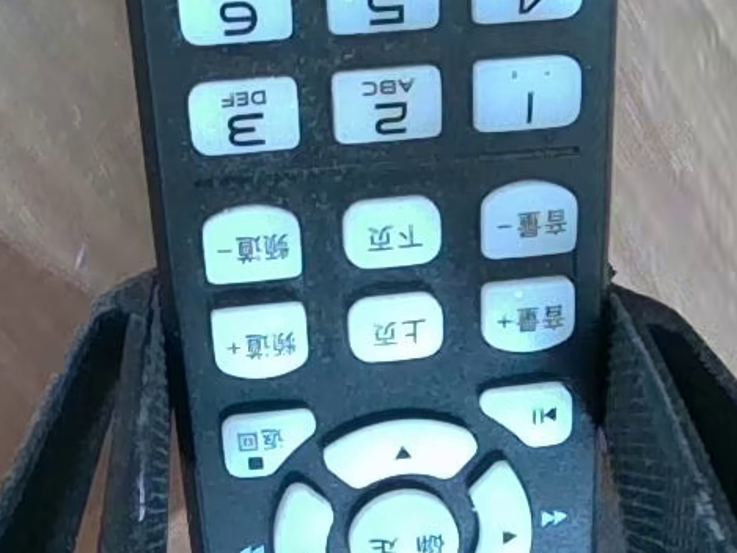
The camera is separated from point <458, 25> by 10 cm.
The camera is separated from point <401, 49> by 10 cm.
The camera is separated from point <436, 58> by 10 cm.
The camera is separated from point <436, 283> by 11 cm.
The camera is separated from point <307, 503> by 11 cm.
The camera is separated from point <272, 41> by 10 cm.
